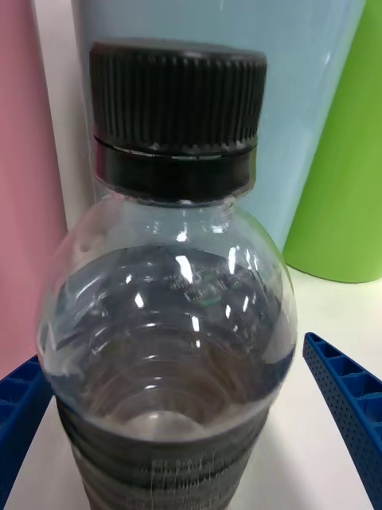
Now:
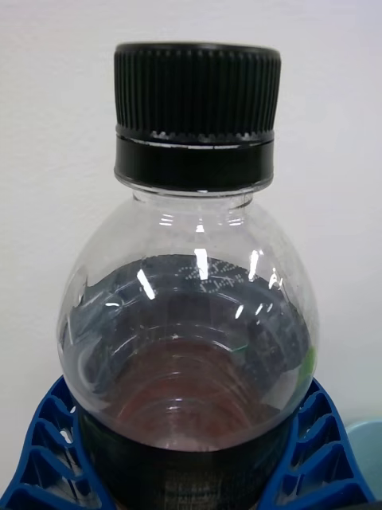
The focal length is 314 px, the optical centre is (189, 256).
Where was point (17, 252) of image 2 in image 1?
out of view
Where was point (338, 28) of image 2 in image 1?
out of view
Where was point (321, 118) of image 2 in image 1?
out of view
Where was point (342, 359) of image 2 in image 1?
out of view
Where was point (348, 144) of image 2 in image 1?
out of view
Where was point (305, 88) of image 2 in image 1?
out of view
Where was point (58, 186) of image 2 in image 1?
out of view
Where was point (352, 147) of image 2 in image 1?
out of view
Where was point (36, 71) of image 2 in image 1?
out of view
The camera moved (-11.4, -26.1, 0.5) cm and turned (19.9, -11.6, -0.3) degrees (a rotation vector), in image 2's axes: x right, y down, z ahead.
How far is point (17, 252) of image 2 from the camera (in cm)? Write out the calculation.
In image 1: out of view, so can't triangulate
Depth ≈ 20.4 cm
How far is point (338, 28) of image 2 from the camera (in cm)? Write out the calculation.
In image 1: out of view, so can't triangulate
Depth ≈ 20.3 cm
